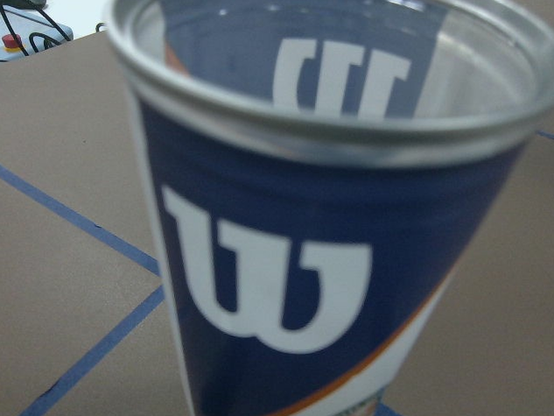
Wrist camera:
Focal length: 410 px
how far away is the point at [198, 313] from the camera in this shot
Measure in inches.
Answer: around 2.9 inches
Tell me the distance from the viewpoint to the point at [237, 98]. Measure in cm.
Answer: around 11.4 centimetres
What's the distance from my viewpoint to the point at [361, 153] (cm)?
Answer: around 11.2 centimetres
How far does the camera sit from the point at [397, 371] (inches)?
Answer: around 9.5 inches
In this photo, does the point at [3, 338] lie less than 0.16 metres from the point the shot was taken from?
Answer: no
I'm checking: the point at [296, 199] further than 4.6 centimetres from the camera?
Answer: yes
